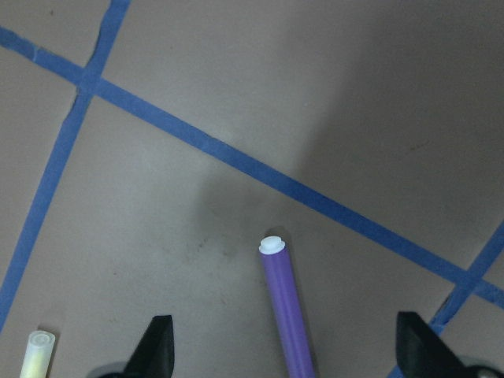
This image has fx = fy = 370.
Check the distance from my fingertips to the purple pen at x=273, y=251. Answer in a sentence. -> Distance is 47mm.
